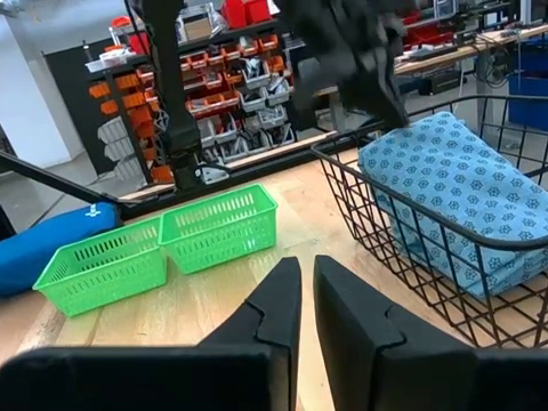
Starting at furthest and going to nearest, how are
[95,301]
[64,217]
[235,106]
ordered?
[235,106]
[64,217]
[95,301]

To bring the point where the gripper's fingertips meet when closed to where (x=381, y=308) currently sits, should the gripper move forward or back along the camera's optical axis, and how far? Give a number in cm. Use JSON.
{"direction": "back", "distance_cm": 3.8}

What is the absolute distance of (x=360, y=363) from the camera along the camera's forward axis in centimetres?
6.5

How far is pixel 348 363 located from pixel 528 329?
0.27m

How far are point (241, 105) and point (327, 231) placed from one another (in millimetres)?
1887

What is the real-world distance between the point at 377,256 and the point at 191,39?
80.17 inches

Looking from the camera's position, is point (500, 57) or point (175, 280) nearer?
point (175, 280)

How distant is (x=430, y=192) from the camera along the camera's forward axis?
1.145 ft

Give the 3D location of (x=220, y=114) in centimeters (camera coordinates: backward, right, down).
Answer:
(-232.6, -33.8, -57.4)

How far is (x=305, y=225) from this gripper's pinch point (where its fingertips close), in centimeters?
40.7

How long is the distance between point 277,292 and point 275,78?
2.32 metres

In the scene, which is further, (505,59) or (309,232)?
(505,59)

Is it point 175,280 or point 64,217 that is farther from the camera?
point 64,217

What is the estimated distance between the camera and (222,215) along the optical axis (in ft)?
1.78

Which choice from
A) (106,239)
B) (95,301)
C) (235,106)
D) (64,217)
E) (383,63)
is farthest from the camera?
(235,106)

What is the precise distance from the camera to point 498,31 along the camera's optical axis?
2.66 metres

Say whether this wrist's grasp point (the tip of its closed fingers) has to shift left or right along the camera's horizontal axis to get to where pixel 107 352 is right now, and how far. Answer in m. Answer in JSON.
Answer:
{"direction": "left", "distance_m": 0.025}

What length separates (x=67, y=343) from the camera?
1.303 feet

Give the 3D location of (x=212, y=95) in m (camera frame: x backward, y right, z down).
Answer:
(-2.294, -0.384, -0.688)

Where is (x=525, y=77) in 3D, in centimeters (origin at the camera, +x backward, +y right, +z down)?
(-274.9, 187.4, -95.7)

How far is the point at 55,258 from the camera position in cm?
48.5

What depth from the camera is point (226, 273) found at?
0.45 meters

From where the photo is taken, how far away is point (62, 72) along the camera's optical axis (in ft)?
11.48

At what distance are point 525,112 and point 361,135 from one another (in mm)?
2784

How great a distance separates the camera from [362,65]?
33.4 cm

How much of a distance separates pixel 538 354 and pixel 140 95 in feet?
8.74

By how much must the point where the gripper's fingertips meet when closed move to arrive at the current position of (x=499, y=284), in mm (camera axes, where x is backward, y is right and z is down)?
(-171, 163, 41)
